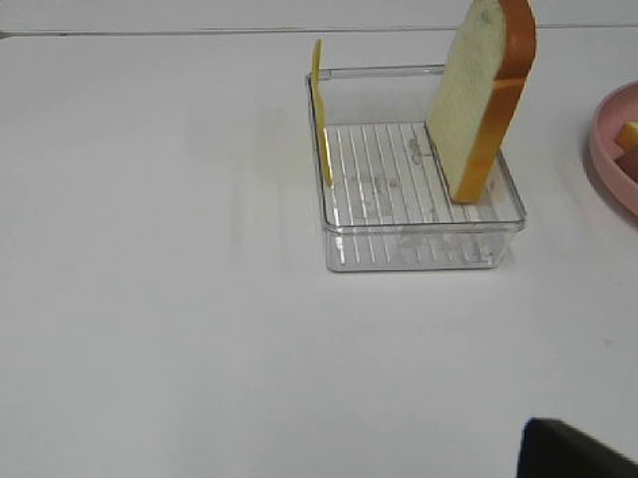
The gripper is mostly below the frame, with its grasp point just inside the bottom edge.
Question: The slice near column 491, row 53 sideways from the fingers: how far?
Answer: Right: 6.6 in.

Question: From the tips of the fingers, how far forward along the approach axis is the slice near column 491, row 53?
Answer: About 14.7 in.

